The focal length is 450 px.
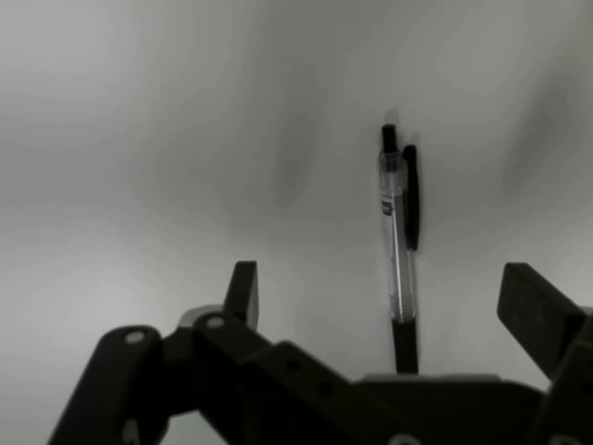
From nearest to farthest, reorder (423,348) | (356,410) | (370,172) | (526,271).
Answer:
(356,410) < (526,271) < (370,172) < (423,348)

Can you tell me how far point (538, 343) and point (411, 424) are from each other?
8.3 cm

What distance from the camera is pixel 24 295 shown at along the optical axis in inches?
7.46

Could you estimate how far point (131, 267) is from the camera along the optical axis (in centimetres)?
18.9

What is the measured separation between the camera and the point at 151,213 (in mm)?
180

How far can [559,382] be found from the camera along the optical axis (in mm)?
86

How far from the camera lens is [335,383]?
0.282 feet

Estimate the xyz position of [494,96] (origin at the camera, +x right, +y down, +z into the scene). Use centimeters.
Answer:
(7.6, -4.8, 17.4)

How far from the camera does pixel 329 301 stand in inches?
8.10

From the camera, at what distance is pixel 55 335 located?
7.84 inches

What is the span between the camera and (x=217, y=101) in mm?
165

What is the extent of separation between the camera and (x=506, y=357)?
0.23 metres

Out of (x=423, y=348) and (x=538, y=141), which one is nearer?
(x=538, y=141)

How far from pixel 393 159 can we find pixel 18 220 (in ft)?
0.49

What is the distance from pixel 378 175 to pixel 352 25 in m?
0.06

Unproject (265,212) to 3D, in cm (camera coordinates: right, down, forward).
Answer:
(-1.2, -0.4, 18.5)

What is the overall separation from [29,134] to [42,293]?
0.07 meters

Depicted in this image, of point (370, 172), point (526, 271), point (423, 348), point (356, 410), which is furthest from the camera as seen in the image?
point (423, 348)

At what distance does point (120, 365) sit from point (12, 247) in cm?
11.4

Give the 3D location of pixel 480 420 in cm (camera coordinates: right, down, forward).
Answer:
(3.4, 3.7, 8.5)

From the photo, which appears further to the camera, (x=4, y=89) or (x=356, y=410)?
(x=4, y=89)

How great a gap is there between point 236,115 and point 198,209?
41 mm

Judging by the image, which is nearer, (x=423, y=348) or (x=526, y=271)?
(x=526, y=271)
